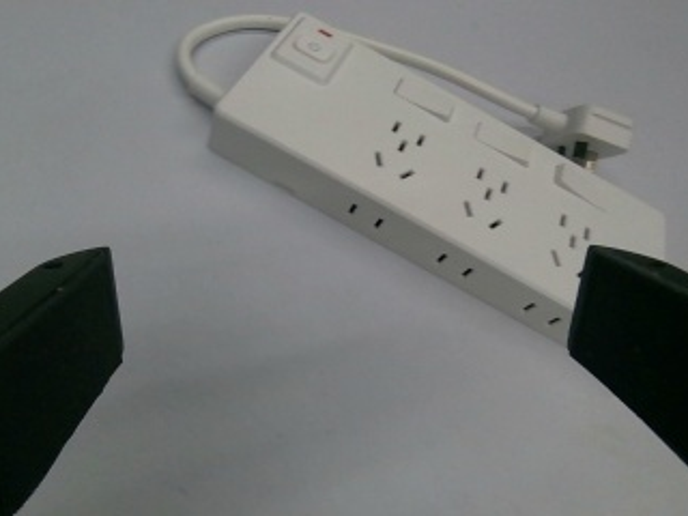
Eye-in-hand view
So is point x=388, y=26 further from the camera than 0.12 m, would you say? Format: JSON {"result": true}
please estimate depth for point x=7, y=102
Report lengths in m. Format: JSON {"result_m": 0.184}
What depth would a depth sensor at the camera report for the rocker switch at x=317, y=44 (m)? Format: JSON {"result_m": 0.220}
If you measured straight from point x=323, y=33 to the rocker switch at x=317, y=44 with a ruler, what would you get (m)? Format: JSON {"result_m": 0.010}
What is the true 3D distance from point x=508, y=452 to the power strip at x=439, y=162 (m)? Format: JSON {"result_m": 0.124}
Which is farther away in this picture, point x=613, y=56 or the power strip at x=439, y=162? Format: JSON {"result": "point x=613, y=56"}
